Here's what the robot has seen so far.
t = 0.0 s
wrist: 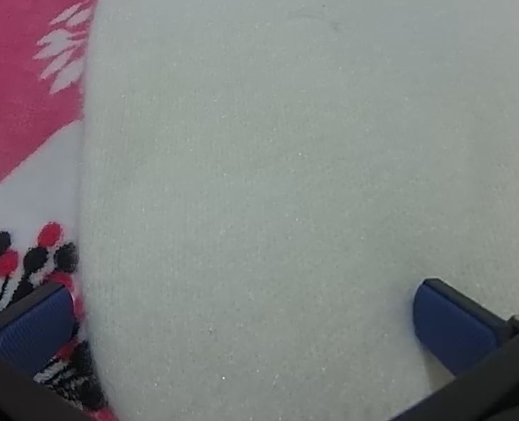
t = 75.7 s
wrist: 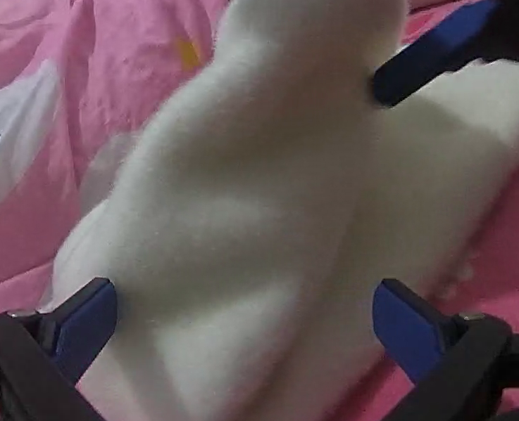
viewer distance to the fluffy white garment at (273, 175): 172 mm
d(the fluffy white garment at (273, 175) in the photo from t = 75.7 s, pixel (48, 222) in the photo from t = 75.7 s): 350 mm
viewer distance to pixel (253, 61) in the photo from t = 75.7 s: 163 mm
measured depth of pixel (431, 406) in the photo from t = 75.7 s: 72 mm
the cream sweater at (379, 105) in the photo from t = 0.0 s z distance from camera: 190 mm
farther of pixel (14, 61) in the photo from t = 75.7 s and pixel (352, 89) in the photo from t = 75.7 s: pixel (14, 61) in the photo from t = 75.7 s
